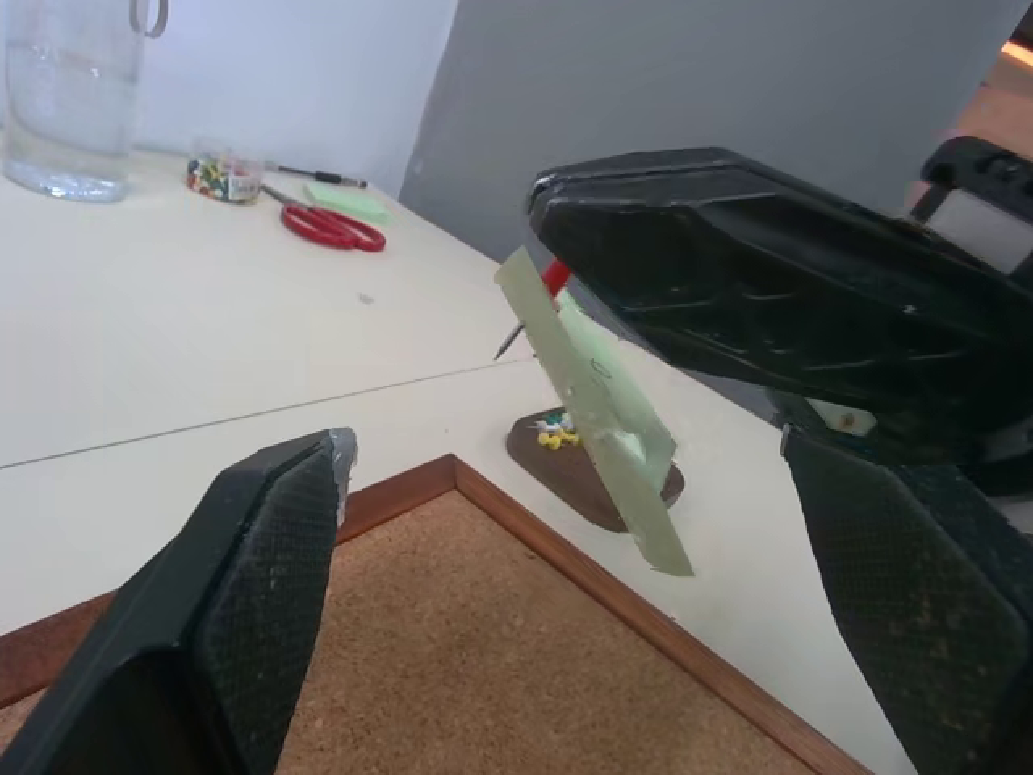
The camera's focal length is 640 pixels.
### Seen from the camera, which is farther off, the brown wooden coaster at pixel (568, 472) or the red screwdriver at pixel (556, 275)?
The brown wooden coaster.

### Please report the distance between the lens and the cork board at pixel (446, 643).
~205mm.

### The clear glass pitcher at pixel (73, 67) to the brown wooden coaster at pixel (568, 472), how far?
~417mm.

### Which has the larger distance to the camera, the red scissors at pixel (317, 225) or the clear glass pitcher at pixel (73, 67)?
The red scissors.

